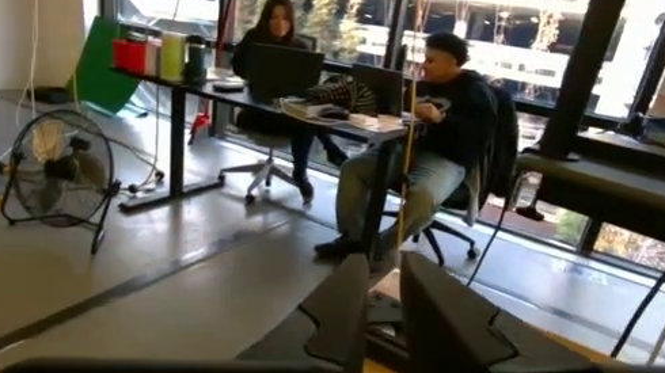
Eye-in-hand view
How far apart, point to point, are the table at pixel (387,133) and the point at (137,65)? 1.37 meters.
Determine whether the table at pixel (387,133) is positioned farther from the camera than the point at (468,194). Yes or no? No.
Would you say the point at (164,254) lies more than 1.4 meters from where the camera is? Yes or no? Yes.
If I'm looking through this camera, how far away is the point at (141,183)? 2.80 meters.
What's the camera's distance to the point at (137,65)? 2.21 meters.
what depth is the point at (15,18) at 3.78 meters.
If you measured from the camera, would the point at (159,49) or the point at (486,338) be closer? The point at (486,338).
